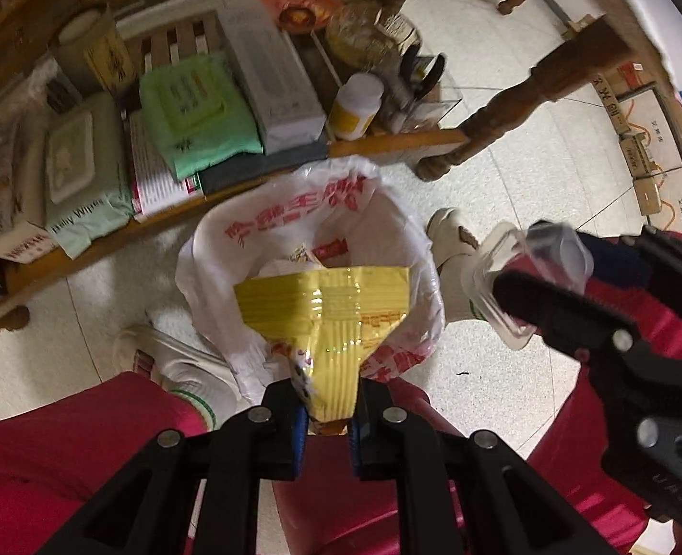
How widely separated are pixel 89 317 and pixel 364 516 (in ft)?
1.74

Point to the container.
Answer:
(508,259)

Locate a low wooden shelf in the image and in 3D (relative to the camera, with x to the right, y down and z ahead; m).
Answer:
(392, 141), at (0.070, -0.180, 0.358)

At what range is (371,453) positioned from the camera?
66mm

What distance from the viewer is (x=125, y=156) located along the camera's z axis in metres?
0.25

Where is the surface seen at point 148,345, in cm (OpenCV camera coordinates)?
(-29.0, 10.2, 36.8)

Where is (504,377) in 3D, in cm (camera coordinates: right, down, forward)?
(39.4, 23.5, 59.7)

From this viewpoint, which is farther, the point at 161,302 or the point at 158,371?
the point at 161,302

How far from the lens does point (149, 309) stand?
0.42 metres

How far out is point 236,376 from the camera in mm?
244

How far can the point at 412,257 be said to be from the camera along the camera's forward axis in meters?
0.30

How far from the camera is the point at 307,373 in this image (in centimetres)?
6.3

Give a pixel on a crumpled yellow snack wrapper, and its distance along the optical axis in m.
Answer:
(325, 316), 0.062 m

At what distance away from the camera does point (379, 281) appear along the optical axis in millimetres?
63

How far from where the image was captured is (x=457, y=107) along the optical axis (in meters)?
0.60

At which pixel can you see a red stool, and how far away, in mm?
[344, 513], 202 mm

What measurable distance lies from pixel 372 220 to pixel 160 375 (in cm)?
35.2

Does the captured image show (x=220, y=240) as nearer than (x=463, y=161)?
Yes

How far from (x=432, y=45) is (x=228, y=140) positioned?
0.72 m

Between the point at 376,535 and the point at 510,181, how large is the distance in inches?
30.03

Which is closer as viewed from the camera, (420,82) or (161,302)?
(420,82)

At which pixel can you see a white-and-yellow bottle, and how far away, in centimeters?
(356, 105), 27.1 centimeters

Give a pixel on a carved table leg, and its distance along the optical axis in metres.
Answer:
[498, 119], 0.329 metres
